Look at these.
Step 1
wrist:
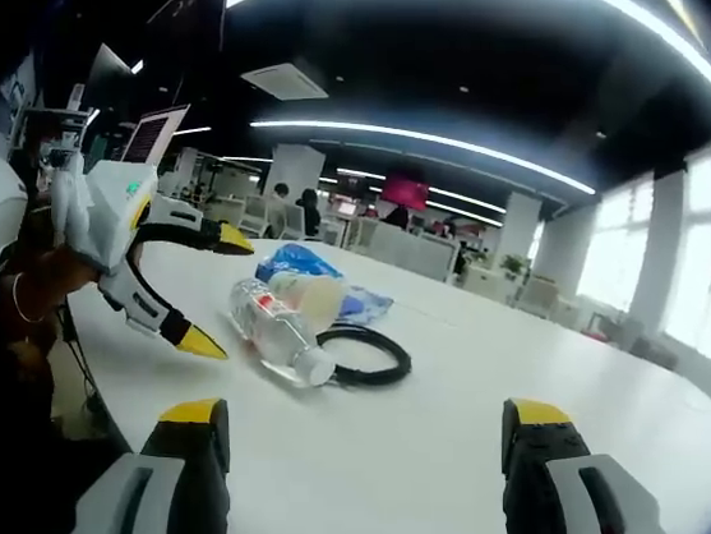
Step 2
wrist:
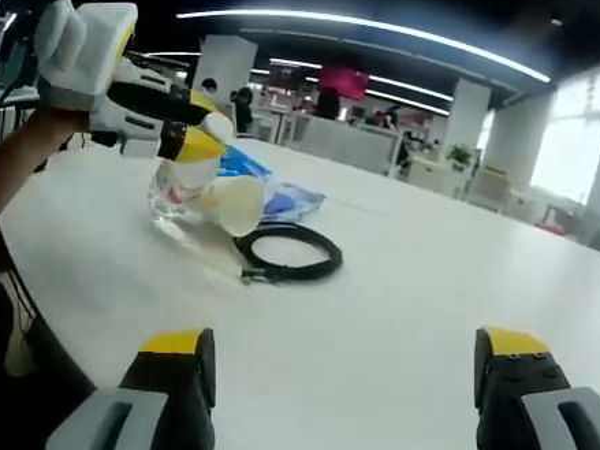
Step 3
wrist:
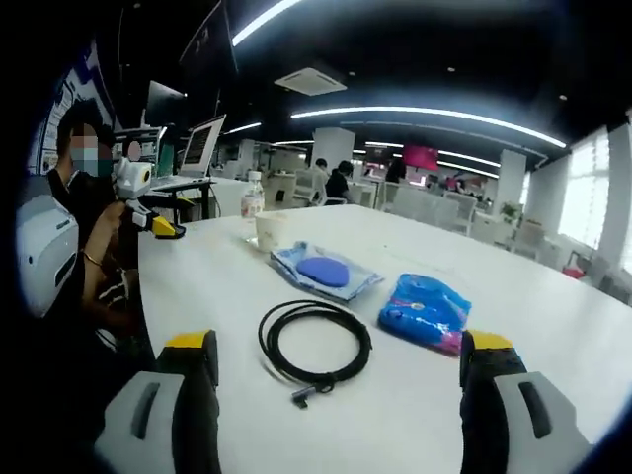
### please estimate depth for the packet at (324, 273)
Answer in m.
0.39m

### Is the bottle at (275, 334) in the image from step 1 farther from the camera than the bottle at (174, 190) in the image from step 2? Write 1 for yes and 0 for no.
0

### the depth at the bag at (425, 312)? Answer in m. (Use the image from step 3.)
0.26m

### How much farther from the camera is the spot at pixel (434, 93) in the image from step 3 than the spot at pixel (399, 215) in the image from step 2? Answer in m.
2.05m

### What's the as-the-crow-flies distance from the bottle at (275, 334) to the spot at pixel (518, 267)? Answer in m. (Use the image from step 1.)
3.76m

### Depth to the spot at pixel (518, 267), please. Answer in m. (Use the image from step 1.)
3.23m

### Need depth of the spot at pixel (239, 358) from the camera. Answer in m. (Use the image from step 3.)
0.19m

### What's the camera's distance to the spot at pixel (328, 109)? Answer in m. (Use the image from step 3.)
4.30m

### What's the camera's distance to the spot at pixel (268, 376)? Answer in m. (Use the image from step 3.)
0.18m

